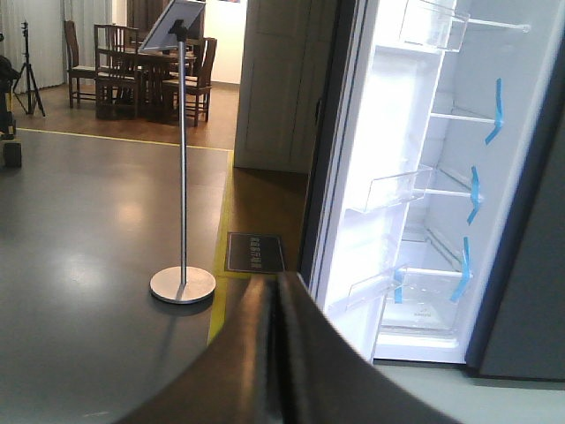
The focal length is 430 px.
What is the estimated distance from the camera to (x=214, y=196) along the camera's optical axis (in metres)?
3.003

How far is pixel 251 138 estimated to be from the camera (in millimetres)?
3867

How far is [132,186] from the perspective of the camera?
300.6 cm

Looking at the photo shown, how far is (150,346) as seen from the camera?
1.508 metres

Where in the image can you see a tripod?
(26, 71)

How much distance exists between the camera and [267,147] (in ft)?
12.819

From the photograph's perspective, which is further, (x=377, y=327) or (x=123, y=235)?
(x=123, y=235)

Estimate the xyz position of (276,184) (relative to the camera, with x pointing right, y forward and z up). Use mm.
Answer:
(33, 3424, 79)

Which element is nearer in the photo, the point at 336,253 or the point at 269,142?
the point at 336,253

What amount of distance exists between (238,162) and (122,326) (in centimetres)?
247.2

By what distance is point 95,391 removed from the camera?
51.19 inches

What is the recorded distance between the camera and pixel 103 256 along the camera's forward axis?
2053 mm

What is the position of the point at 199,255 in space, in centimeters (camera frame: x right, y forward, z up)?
(-36.3, 217.5, -30.8)

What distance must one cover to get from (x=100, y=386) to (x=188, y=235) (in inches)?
44.29

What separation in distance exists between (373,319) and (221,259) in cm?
98.4

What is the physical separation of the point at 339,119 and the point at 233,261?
52.75 inches

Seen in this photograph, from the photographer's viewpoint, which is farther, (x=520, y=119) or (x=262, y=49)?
(x=262, y=49)

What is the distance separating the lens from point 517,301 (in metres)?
1.396
